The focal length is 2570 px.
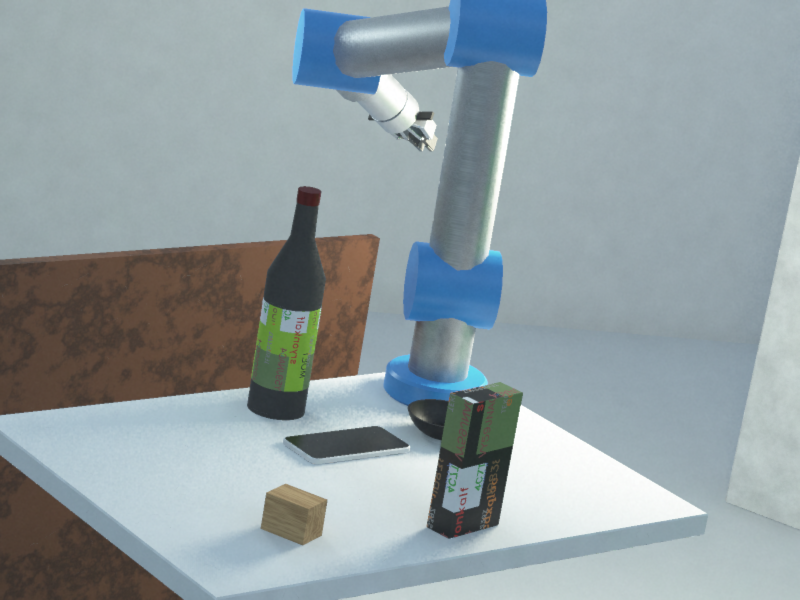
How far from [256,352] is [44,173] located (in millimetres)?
2526

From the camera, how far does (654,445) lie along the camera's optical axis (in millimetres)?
5469

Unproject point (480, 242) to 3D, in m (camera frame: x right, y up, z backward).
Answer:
(0.107, 0.076, -3.398)

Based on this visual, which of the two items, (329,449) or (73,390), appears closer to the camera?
(329,449)

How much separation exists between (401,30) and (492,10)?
0.572 ft

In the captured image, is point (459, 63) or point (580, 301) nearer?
point (459, 63)

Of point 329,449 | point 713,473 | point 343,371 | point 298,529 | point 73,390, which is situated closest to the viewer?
point 298,529

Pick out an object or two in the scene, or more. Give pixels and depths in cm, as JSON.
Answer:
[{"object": "phone", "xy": [346, 445], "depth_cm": 324.8}, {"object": "block", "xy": [294, 514], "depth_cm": 295.0}]

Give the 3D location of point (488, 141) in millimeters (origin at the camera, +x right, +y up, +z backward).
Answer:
(116, 207, -3355)

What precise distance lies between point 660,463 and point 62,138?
1516 mm

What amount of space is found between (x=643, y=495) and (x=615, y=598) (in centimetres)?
144.4

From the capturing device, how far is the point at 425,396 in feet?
11.233

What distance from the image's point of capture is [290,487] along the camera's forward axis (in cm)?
299.0

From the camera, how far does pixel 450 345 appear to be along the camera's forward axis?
11.258ft

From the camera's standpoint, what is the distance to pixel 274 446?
10.590ft

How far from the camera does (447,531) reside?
9.965 ft

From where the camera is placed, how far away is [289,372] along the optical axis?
10.818 ft

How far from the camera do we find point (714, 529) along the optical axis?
5.074 metres
